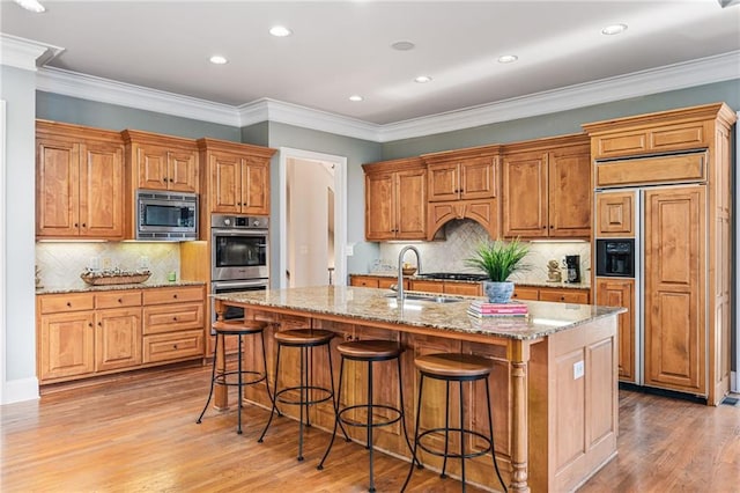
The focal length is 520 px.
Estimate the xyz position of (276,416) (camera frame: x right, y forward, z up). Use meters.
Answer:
(-0.71, 3.96, -1.28)

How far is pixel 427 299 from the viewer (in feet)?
12.4

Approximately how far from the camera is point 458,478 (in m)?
2.87

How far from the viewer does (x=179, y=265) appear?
5.98 m

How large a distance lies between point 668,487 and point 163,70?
16.5 ft

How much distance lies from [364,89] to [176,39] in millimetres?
2023

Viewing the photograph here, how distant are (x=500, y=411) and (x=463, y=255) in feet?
12.8

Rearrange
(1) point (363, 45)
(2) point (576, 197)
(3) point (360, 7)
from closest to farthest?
(3) point (360, 7), (1) point (363, 45), (2) point (576, 197)

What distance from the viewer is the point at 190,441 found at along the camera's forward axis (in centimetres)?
343

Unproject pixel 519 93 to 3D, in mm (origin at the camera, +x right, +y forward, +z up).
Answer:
(1623, 5656, 1660)

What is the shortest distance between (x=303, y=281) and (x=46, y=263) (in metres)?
3.79

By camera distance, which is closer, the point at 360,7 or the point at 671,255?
the point at 360,7

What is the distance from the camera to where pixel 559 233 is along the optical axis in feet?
17.6

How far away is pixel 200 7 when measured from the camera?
3596 millimetres

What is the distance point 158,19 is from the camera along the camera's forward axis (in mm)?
3775

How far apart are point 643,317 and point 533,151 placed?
2.02 metres

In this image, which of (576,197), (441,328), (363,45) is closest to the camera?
(441,328)

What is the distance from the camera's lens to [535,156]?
5504mm

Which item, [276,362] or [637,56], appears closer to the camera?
[276,362]

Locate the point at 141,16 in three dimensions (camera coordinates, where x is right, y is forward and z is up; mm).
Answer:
(-1635, 3736, 1643)

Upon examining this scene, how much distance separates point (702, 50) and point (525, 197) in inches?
78.6

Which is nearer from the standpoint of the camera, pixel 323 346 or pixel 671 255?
pixel 323 346

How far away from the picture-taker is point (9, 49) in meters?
4.21
